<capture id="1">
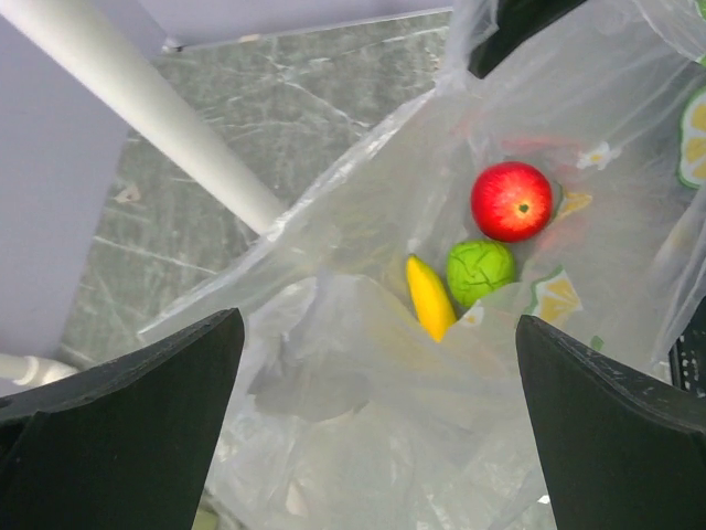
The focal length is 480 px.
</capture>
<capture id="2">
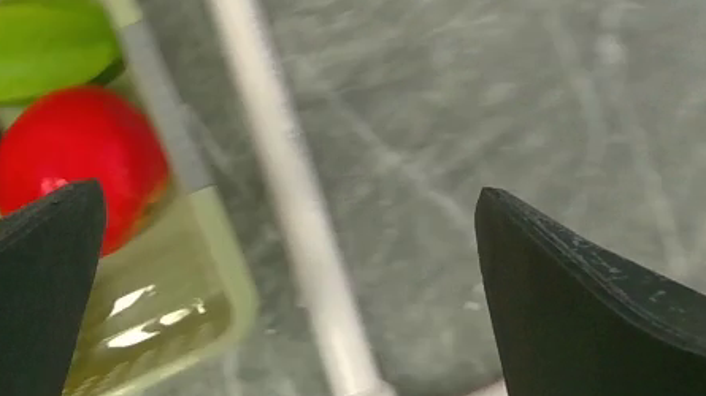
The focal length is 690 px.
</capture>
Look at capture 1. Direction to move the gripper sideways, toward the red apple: right.
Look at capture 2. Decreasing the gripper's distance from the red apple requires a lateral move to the left.
